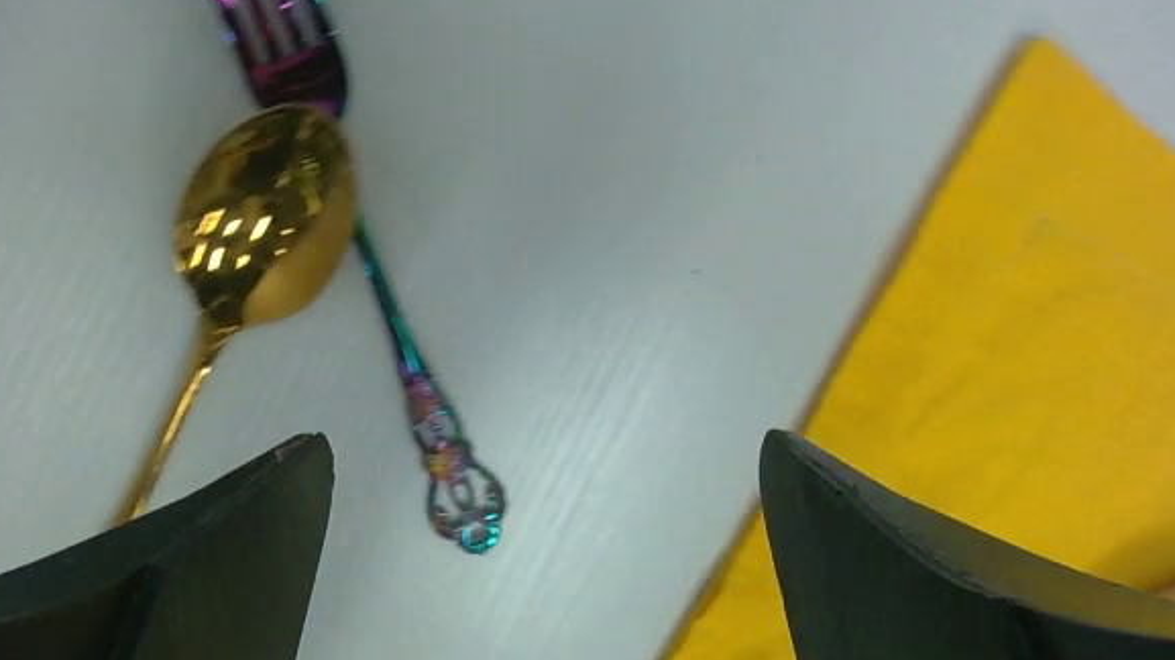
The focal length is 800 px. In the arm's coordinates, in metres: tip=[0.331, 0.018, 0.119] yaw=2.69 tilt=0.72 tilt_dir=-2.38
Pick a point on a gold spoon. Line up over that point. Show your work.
Gold spoon: at (265, 229)
Going straight down, the gripper lands at: (450, 353)
Gap right in the picture ≈ -0.050 m
Gap up in the picture ≈ 0.040 m
Picture right, in the arm's axes = (cos(yaw), sin(yaw)) = (cos(2.69), sin(2.69)) = (-0.900, 0.436)
Picture up, in the arm's axes = (-sin(yaw), cos(yaw)) = (-0.436, -0.900)
Move = gap right × picture right + gap up × picture up = -0.050 × (-0.900, 0.436) + 0.040 × (-0.436, -0.900) = (0.028, -0.058) m
Target = tip + move = (0.331, 0.018) + (0.028, -0.058) = (0.359, -0.040) m
Length of the move = √(0.028² + (-0.058)²) = 0.064 m
Lined up before the move (within 0.02 m)? 0.064 ≥ 0.02, so no
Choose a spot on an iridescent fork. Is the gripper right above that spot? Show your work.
Iridescent fork: at (273, 5)
Going straight down, the gripper lands at: (450, 353)
Gap right in the picture ≈ -0.044 m
Gap up in the picture ≈ 0.096 m
Picture right, in the arm's axes = (cos(yaw), sin(yaw)) = (cos(2.69), sin(2.69)) = (-0.900, 0.436)
Picture up, in the arm's axes = (-sin(yaw), cos(yaw)) = (-0.436, -0.900)
Move = gap right × picture right + gap up × picture up = -0.044 × (-0.900, 0.436) + 0.096 × (-0.436, -0.900) = (-0.002, -0.106) m
Target = tip + move = (0.331, 0.018) + (-0.002, -0.106) = (0.329, -0.088) m
Length of the move = √((-0.002)² + (-0.106)²) = 0.106 m
Lined up (within 0.02 m)? 0.106 ≥ 0.02, so no
